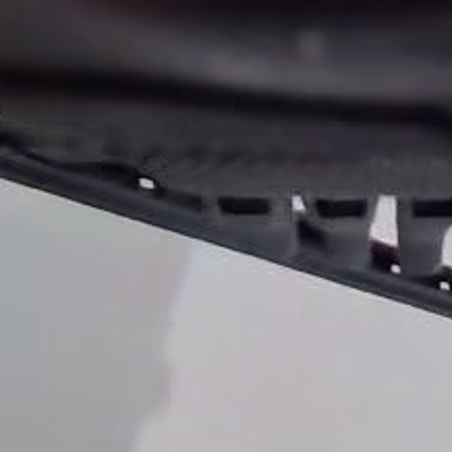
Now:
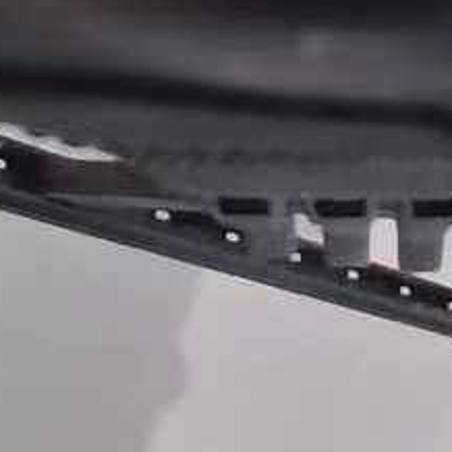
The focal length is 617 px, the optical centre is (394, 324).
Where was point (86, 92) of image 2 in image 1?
on the gripper
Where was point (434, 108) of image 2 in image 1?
on the gripper
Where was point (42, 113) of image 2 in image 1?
on the gripper
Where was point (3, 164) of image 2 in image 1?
out of view
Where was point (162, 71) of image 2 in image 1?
on the gripper
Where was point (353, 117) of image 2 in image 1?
on the gripper
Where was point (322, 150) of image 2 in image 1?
on the gripper
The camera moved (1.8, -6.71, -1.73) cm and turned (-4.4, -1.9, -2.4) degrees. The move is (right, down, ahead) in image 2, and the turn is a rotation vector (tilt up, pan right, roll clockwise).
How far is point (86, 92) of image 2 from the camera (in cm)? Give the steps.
Same point in image 1: it moves with the camera, so can't triangulate
Estimated depth ≈ 6.0 cm
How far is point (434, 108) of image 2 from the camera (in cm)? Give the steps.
Same point in image 1: it moves with the camera, so can't triangulate
Estimated depth ≈ 6.0 cm
